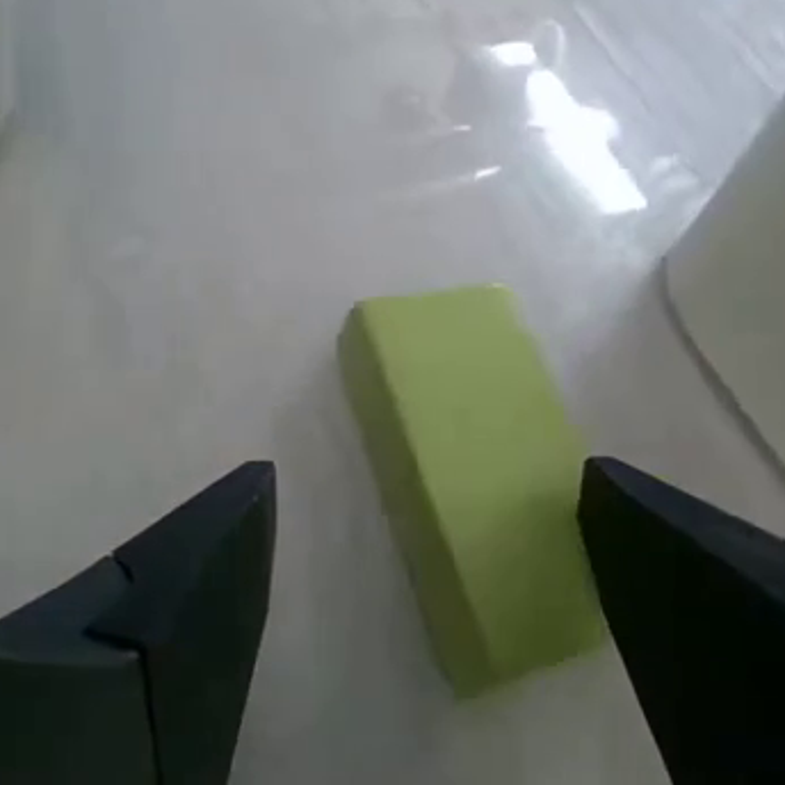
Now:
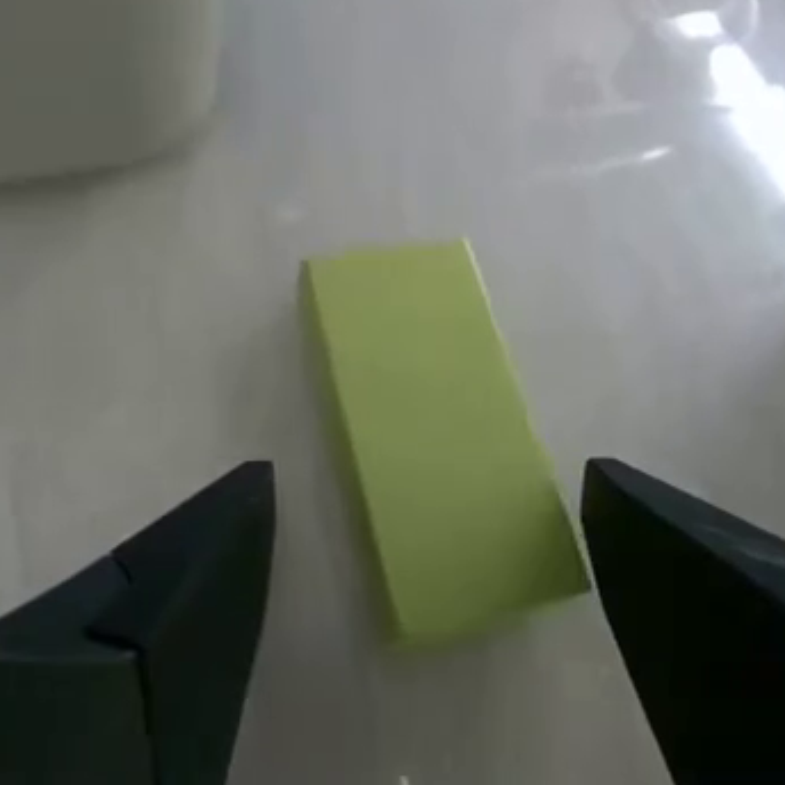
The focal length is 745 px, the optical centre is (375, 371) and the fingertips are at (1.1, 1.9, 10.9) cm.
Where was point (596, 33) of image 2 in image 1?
[421, 61]
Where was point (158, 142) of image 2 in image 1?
out of view
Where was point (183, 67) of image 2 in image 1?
out of view
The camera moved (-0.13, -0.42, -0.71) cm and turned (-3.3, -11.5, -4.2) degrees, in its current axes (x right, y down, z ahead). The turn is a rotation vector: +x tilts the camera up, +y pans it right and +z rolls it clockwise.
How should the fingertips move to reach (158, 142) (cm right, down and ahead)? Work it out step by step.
Same point in image 1: out of view, so can't triangulate
Estimated depth ~ 13.3 cm
Right of the camera = (x - centre x) * depth / focal length = (158 - 375) * 13.3 / 745 = -3.9 cm
Down from the camera = (y - centre y) * depth / focal length = (142 - 371) * 13.3 / 745 = -4.1 cm
From the fingertips = (right, down, depth) - fingertips = (-3.9, -4.1, 13.3) - (1.1, 1.9, 10.9) = (-5.0, -6.0, 2.4) cm
Is that point where the fingertips would close? no
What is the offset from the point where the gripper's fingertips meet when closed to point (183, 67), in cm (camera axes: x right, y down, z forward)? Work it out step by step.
Same point in image 1: out of view, so can't triangulate
Estimated depth ~ 12.3 cm
Right of the camera = (x - centre x) * depth / focal length = (183 - 375) * 12.3 / 745 = -3.2 cm
Down from the camera = (y - centre y) * depth / focal length = (67 - 371) * 12.3 / 745 = -5.0 cm
From the fingertips = (right, down, depth) - fingertips = (-3.2, -5.0, 12.3) - (1.1, 1.9, 10.9) = (-4.3, -6.9, 1.4) cm
Is that point where the fingertips would close? no
